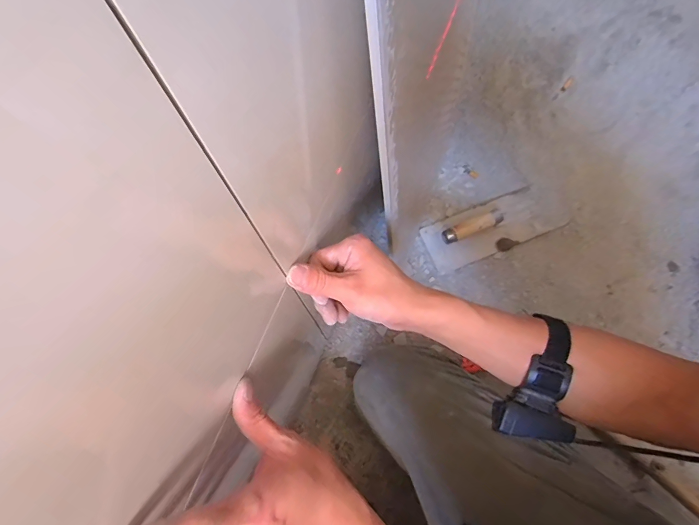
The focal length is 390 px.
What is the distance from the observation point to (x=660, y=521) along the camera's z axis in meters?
0.395

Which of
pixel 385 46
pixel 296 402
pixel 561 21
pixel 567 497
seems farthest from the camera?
pixel 561 21

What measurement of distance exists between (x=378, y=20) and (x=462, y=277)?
2.033ft

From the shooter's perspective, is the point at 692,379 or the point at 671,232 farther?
the point at 671,232

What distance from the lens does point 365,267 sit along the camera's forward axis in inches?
13.66

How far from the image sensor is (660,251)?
2.478ft

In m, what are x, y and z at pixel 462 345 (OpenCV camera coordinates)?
(0.109, 0.080, 0.374)

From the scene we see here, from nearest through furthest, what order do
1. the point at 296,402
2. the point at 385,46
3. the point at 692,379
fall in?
the point at 385,46 < the point at 692,379 < the point at 296,402

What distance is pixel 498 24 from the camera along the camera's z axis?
2.764 feet

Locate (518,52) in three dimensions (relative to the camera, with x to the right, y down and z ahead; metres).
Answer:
(0.368, -0.458, 0.841)

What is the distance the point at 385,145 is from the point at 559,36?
2.560 ft

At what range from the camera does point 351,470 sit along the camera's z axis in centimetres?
66.2

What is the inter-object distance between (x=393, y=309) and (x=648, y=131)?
2.516 ft

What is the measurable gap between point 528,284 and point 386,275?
53.1 cm

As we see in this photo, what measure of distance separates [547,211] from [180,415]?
3.212 feet

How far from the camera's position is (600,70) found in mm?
804

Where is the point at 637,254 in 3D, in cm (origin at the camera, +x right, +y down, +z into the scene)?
(56.8, -1.5, 76.0)

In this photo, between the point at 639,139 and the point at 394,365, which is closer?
the point at 394,365

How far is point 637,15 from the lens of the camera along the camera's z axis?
2.584ft

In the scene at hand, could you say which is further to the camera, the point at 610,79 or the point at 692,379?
the point at 610,79

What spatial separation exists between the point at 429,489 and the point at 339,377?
0.288 metres

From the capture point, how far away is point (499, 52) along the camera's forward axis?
0.847m

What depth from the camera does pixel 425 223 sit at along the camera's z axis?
0.815 metres
